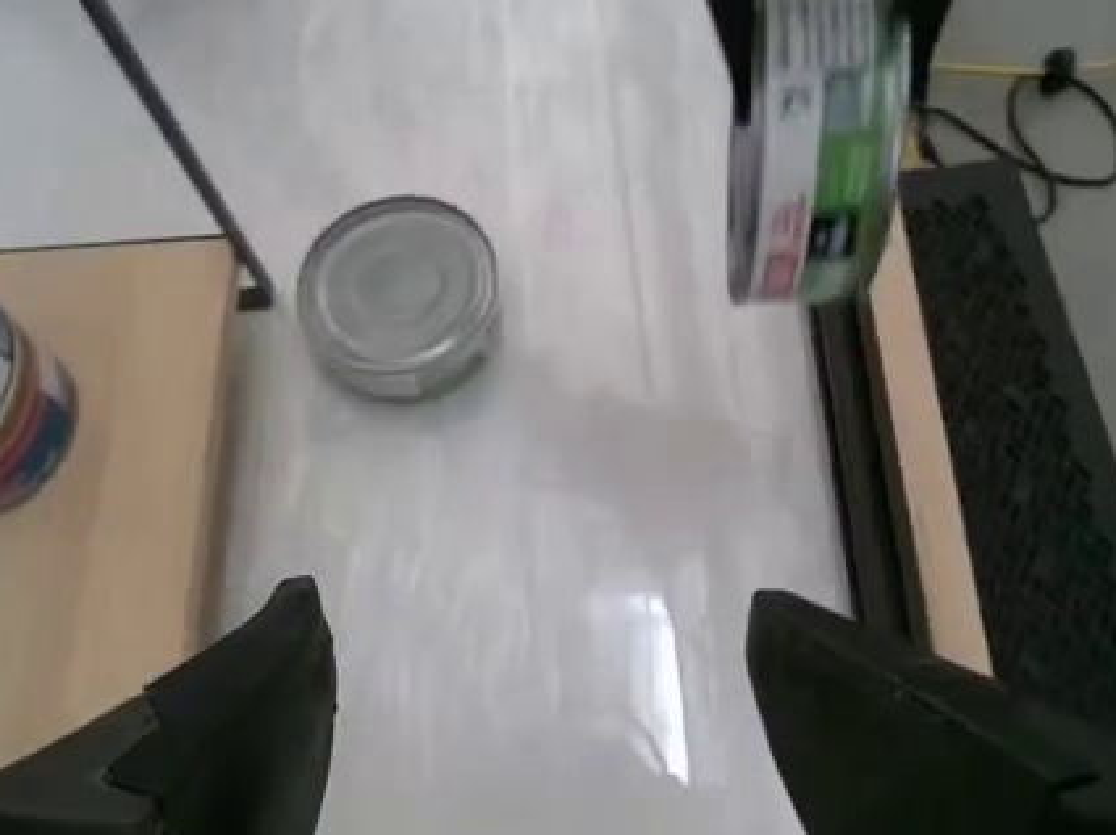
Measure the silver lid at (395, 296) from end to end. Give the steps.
Physical size ≈ 8.6 cm
Opposite edges: (298, 296), (497, 296)
Size in the image = 497 - 298 = 199 px
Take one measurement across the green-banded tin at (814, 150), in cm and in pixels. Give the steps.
Physical size ≈ 3.7 cm
Opposite edges: (734, 146), (899, 155)
Size in the image = √((899 - 734)² + (155 - 146)²) = 165 px
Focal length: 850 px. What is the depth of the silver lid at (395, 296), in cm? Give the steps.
Distance = focal length · physical size / size in the image = 850 · 8.6 / 199 = 36.7 cm
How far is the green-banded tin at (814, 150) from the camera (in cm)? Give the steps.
Distance = focal length · physical size / size in the image = 850 · 3.7 / 165 = 19.1 cm
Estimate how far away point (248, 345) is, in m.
0.394
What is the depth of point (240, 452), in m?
0.376
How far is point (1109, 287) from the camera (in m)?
1.250
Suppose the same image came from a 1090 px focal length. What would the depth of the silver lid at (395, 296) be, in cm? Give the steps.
Distance = focal length · physical size / size in the image = 1090 · 8.6 / 199 = 47.1 cm
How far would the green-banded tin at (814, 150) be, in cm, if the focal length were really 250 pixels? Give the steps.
Distance = focal length · physical size / size in the image = 250 · 3.7 / 165 = 5.6 cm
